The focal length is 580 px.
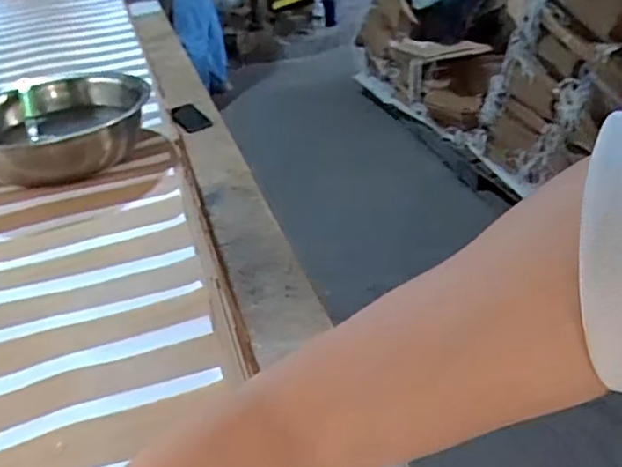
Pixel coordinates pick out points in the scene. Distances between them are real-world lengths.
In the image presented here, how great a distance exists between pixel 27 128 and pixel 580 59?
1910 mm

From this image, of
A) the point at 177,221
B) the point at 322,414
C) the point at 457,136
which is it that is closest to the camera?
the point at 322,414

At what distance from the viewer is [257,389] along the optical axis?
0.321 meters

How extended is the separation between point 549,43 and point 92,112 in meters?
1.754

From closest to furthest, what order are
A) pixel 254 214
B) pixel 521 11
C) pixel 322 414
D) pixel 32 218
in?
pixel 322 414, pixel 32 218, pixel 254 214, pixel 521 11

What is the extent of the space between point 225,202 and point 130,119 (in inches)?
11.70

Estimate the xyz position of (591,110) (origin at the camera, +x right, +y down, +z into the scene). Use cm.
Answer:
(94.2, -41.2, 194.4)

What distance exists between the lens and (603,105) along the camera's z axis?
6.493 ft

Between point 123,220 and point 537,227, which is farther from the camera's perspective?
point 123,220

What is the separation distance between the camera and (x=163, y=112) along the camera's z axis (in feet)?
4.317

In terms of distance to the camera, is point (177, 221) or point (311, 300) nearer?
point (177, 221)

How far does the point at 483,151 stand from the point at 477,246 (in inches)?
93.24

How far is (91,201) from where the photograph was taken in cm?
106.0

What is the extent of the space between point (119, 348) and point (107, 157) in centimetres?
49.7

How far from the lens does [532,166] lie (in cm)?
224.5

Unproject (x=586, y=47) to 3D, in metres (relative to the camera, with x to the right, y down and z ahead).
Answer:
(1.039, -0.702, 2.187)

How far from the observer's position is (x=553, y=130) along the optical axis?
215.6cm

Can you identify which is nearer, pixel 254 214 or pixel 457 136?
pixel 254 214

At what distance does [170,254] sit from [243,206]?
45.8 cm

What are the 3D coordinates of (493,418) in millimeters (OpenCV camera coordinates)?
(87, 88, 277)

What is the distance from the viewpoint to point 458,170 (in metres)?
2.635

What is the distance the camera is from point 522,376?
0.878ft

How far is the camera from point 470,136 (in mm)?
2653
